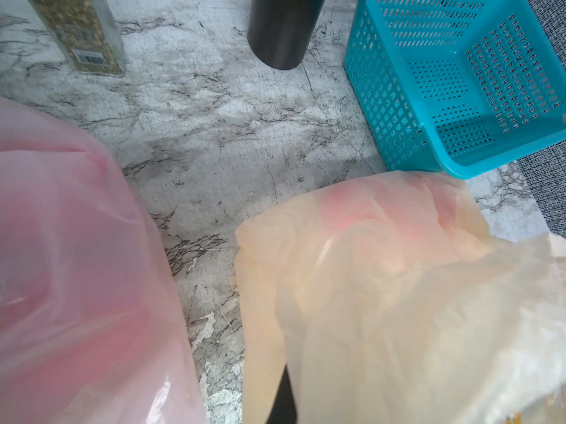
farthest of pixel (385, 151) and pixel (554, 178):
Pixel (554, 178).
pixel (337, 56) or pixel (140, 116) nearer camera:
Pixel (140, 116).
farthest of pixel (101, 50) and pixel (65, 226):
Pixel (101, 50).
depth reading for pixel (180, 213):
9 inches.
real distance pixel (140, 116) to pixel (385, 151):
11 inches.
